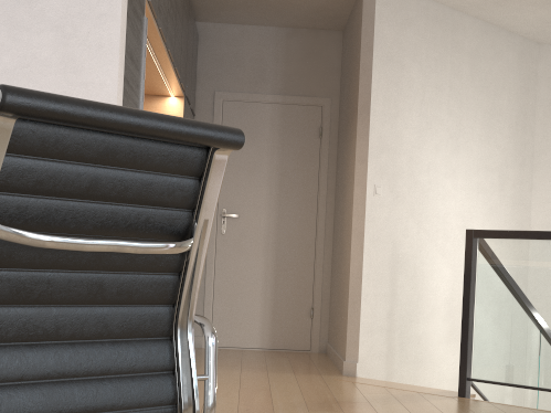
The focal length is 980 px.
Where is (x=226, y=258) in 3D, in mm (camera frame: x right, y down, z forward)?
(-402, 438, 8142)

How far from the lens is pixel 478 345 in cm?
571

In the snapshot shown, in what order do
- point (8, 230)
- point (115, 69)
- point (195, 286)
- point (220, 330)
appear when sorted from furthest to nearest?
1. point (220, 330)
2. point (115, 69)
3. point (195, 286)
4. point (8, 230)

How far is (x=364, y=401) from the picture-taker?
5400 mm

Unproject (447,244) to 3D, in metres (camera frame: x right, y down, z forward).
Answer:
(1.30, 0.29, 7.31)

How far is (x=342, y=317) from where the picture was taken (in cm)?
697

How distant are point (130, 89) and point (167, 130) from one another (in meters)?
2.52

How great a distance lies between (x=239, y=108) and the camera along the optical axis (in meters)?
8.20

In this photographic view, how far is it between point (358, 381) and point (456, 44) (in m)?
2.72

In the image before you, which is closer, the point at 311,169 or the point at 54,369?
the point at 54,369

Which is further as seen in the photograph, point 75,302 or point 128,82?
point 128,82

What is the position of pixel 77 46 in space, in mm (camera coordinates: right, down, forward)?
(-712, -574, 3597)

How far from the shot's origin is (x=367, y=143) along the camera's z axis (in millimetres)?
6625

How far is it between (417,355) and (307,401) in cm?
193

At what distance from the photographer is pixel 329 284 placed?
26.8ft

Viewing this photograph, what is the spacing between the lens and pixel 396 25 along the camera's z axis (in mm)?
6839

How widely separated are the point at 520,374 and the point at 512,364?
0.07 m

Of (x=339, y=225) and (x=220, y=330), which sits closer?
(x=339, y=225)

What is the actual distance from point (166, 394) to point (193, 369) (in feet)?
0.21

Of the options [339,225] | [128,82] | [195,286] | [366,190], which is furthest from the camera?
[339,225]

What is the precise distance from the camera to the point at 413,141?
275 inches

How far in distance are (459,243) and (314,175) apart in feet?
4.71

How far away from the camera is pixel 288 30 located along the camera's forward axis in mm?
8253
